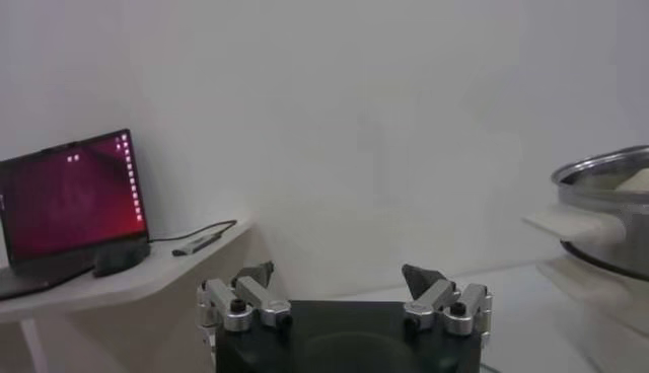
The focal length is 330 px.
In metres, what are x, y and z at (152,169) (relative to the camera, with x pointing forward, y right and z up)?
(0.761, -0.398, 0.042)

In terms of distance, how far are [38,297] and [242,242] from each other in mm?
358

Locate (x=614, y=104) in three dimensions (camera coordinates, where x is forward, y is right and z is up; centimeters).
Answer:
(59.1, 51.5, 14.8)

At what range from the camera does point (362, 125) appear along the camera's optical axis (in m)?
0.67

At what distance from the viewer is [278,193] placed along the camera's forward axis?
718mm

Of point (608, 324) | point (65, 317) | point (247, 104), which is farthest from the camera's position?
point (65, 317)

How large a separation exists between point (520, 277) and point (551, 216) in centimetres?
35.1

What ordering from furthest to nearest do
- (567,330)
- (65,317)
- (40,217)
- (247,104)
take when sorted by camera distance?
(65,317), (40,217), (247,104), (567,330)

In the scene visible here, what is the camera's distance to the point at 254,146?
711 millimetres

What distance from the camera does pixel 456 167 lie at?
0.65 metres

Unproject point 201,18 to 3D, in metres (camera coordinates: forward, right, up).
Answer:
(0.688, -0.260, 0.351)

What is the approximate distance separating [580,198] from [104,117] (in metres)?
0.89

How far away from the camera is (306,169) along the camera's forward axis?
0.70 metres

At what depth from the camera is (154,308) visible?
82.7 centimetres

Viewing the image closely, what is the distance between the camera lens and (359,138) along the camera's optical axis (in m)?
0.67

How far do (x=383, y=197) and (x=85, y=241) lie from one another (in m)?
0.69

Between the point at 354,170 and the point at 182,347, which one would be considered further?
the point at 182,347

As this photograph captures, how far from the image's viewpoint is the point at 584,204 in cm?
30.7

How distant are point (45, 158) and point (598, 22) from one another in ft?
3.84

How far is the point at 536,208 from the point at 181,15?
81.9 centimetres

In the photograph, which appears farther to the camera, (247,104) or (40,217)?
(40,217)

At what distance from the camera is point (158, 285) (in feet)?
1.41

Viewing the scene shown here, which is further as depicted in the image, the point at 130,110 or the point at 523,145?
the point at 130,110
